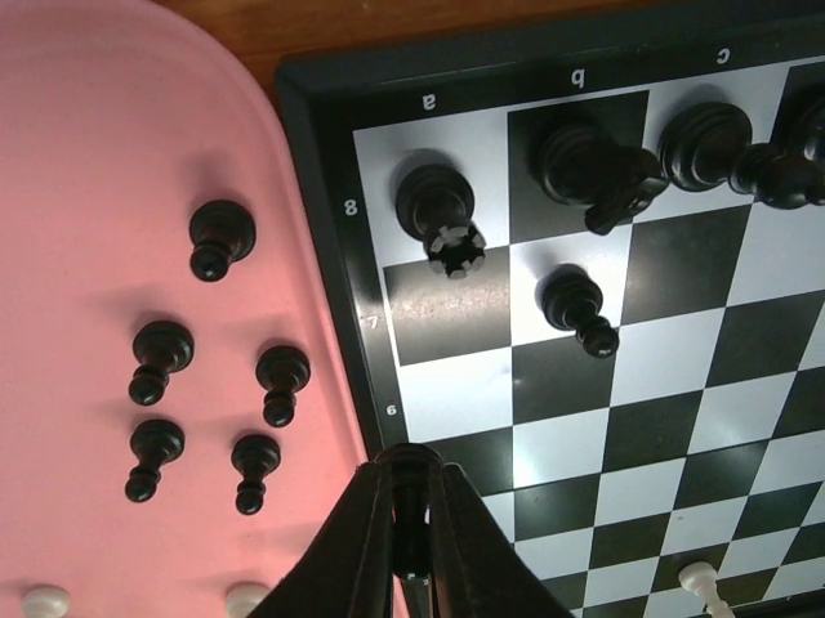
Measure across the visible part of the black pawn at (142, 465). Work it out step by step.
True size ≈ 2.3 cm
Opposite edges: (125, 492), (171, 422)
Size in the image = sqrt((171 - 125)^2 + (492 - 422)^2) = 84 px
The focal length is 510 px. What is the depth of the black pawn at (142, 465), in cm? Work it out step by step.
Depth = focal length * true size / size in the image = 510 * 2.3 / 84 = 14.0 cm
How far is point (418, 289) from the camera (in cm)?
12.7
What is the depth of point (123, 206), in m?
0.120
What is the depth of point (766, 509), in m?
0.203
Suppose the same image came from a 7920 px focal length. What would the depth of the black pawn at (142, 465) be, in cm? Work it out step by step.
Depth = focal length * true size / size in the image = 7920 * 2.3 / 84 = 216.9 cm
